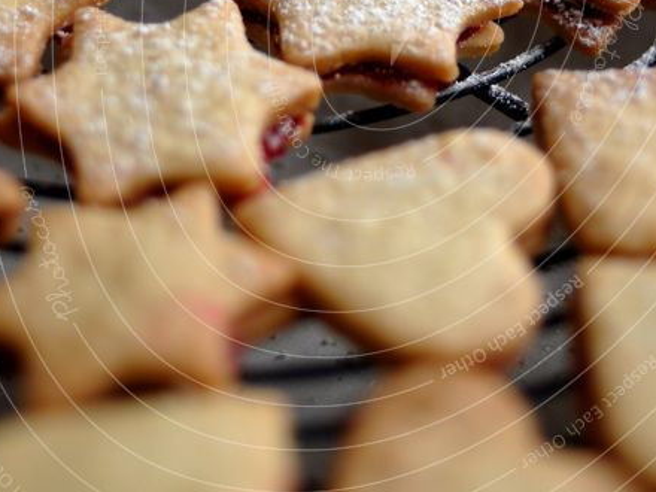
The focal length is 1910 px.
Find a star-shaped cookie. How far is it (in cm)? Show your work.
Position in the image: (164, 105)
Edges: (12, 114), (319, 96)
Size in pixels = √((319 − 12)² + (114 − 96)²) = 308 px
True size ≈ 4.6 cm
Distance = focal length × true size / size in pixels = 1910 × 4.6 / 308 = 28.5 cm
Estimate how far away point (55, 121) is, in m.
0.283
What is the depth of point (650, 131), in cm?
29.0
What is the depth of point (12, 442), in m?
0.252
